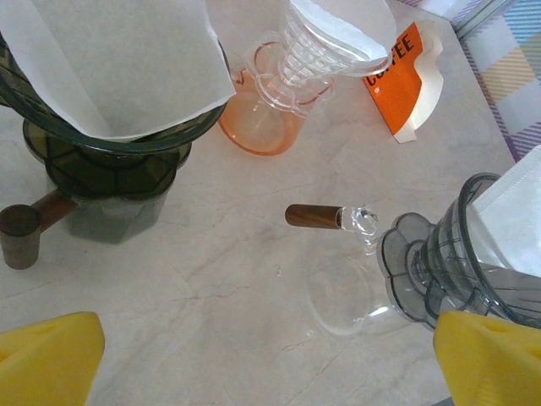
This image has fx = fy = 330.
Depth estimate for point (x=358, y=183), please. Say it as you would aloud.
forty-four centimetres
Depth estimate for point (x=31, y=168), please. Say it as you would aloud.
twenty-seven centimetres
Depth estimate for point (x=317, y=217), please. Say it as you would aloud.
thirty centimetres
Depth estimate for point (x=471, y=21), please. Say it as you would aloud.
seventy-eight centimetres
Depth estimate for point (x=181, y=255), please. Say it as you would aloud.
thirty centimetres
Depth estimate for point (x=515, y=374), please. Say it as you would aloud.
seven centimetres
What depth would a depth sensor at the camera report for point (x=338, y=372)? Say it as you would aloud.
thirty-three centimetres
